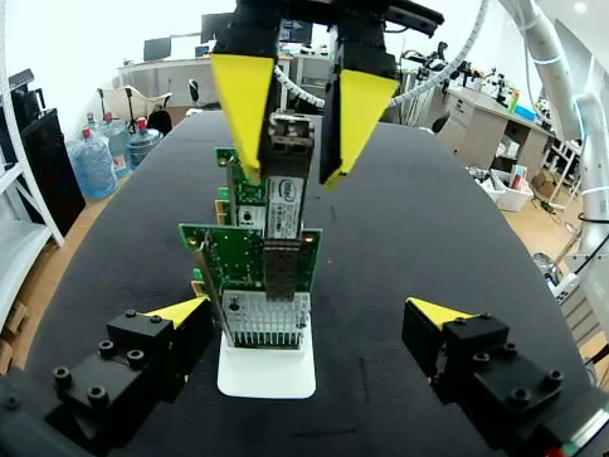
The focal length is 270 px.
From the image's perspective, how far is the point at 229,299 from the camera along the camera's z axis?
14.0 centimetres

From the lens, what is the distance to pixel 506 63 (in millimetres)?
1950

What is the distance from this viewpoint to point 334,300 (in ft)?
0.87

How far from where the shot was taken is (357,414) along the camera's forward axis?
17.8 cm

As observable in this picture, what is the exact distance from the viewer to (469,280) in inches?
11.42

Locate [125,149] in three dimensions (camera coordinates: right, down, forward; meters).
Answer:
(-1.305, -0.542, 1.535)

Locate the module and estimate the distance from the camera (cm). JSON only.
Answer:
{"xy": [291, 144], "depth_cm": 8.6}

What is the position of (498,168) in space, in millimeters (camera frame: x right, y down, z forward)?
(1744, -499, 1860)

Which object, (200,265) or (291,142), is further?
(200,265)

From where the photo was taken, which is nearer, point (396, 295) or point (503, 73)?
point (396, 295)

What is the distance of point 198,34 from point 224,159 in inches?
123.35

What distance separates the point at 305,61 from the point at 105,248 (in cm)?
274.3

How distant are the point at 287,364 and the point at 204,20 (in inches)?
115.94

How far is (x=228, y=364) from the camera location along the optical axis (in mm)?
198

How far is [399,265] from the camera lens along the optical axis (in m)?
0.31

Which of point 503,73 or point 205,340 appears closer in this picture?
point 205,340

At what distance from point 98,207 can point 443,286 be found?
1885mm

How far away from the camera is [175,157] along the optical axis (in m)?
0.44
